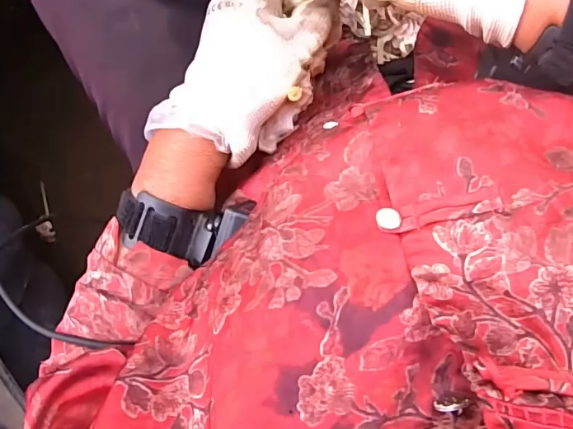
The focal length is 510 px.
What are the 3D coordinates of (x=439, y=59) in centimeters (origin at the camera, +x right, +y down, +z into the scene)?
(10.3, -10.5, 32.2)

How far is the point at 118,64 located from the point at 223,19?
9.9 centimetres

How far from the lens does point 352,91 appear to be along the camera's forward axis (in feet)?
1.032

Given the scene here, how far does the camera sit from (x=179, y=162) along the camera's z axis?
28.3 centimetres

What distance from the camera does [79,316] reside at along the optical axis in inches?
11.69

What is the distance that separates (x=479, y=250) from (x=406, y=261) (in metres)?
0.031

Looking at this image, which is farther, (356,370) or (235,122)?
(235,122)

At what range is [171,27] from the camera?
12.66 inches

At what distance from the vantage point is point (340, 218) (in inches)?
8.63

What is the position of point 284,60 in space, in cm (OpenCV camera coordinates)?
(-0.2, -8.8, 28.0)

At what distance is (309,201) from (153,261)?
0.116 meters

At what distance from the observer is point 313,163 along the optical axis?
240 millimetres

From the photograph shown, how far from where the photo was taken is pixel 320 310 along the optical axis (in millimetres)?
198

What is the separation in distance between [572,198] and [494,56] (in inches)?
5.06

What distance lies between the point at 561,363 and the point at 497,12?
0.167 meters

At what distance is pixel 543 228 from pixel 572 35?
0.106 meters

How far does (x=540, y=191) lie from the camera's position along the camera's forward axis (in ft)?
0.629

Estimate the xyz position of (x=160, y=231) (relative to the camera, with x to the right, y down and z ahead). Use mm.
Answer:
(-73, 11, 288)

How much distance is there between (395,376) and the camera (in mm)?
179
